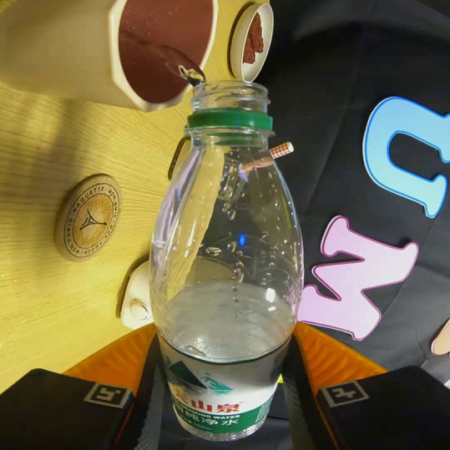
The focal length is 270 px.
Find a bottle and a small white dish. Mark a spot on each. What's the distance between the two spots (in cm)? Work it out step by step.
Bottle: at (226, 255), depth ≈ 8.6 cm
Small white dish: at (253, 40), depth ≈ 46.0 cm
Difference across the image ≈ 41.4 cm
Depth difference = 46.0 - 8.6 = 37.4 cm
Straight-line distance = sqrt(difference across the image^2 + depth difference^2) = sqrt(41.4^2 + 37.4^2) = 55.8 cm
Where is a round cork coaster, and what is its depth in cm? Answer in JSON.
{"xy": [88, 218], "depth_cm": 24.4}
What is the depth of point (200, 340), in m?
0.087
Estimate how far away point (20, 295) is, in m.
0.166
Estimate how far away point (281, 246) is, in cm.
9.0
